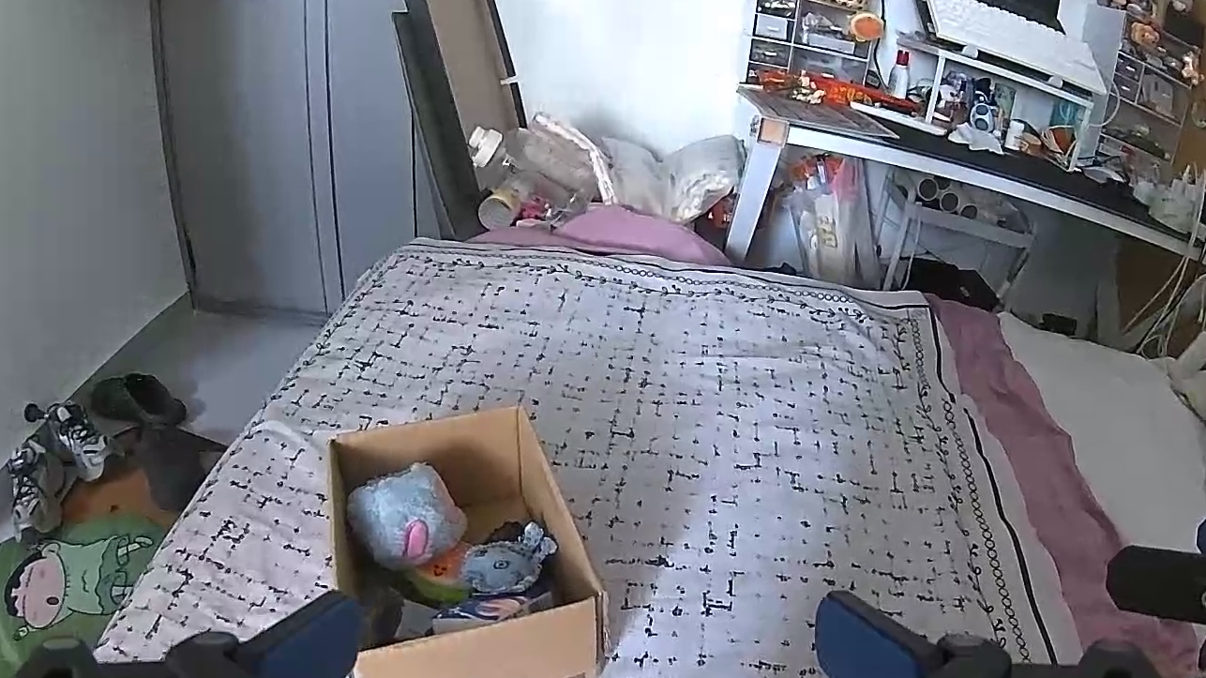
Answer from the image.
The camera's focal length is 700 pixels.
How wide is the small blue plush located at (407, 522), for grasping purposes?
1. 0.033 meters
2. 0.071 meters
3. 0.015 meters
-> 2
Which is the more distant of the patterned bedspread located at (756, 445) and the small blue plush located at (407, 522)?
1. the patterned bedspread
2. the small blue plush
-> 1
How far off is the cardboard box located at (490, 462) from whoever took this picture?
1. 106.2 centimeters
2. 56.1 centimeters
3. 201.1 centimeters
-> 2
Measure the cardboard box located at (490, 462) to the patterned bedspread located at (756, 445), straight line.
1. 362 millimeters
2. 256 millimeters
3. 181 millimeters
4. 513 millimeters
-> 2
